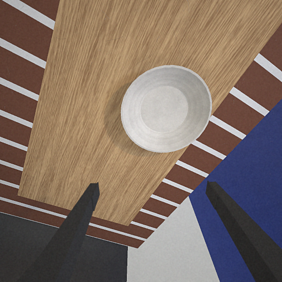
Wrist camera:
(1) Estimate the camera's range to the plate at [166, 108].
A: 9.2 cm
B: 16.3 cm
C: 28.7 cm
Solution: C
(2) From this vantage point, how far off is the point at [17, 254]?
A: 84.4 cm
B: 319.9 cm
C: 164.3 cm
D: 43.3 cm
Solution: D
(3) Which is the far one, the point at [177, 97] or the point at [88, 16]?
A: the point at [88, 16]
B: the point at [177, 97]
Solution: B
